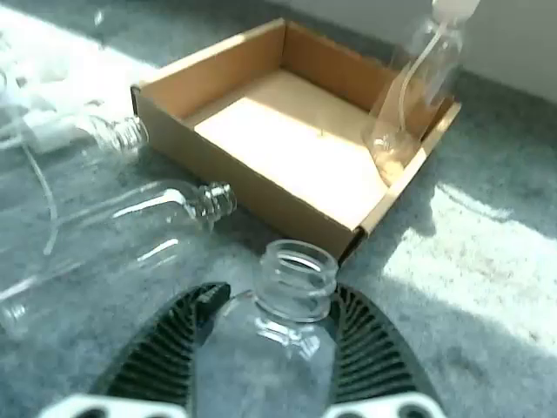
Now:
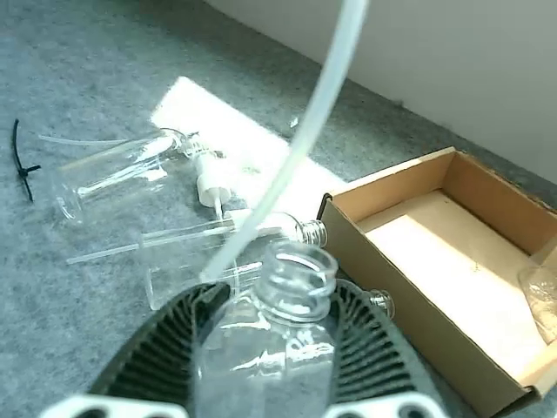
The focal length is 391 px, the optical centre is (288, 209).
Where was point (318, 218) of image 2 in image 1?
[137, 116]
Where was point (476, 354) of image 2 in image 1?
[309, 211]
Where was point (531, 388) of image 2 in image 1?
[359, 228]
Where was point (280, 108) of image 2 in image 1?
[86, 6]
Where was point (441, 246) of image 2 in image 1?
[286, 122]
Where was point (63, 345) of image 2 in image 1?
out of view
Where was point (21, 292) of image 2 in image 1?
out of view
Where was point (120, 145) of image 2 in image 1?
out of view
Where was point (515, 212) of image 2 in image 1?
[351, 72]
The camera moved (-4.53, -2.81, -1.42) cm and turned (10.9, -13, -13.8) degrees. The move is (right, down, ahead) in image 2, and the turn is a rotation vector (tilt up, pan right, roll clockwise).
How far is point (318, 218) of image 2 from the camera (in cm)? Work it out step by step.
In image 1: (137, 116)
Lens distortion: small
With the camera's turn undone = (137, 116) rotated by (-10.9, 13, 13.8) degrees = (250, 174)
Parallax in x = 250 − 318 = -68 px
Pixels from centre = 250 − 288 = -38 px
Depth = (focal length × move right − pixels from centre × move ahead) / parallax = (391 × (-4.53) − (-38) × (-1.42)) / (-68) = (-1771.23 − 53.96) / (-68) = -1825.19 / (-68) = 26.8 cm
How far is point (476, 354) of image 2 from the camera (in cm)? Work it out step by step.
In image 1: (309, 211)
Lens distortion: small
With the camera's turn undone = (309, 211) rotated by (-10.9, 13, 13.8) degrees = (391, 304)
Parallax in x = 391 − 476 = -85 px
Pixels from centre = 391 − 288 = 103 px
Depth = (focal length × move right − pixels from centre × move ahead) / parallax = (391 × (-4.53) − 103 × (-1.42)) / (-85) = (-1771.23 − (-146.26)) / (-85) = -1624.97 / (-85) = 19.1 cm
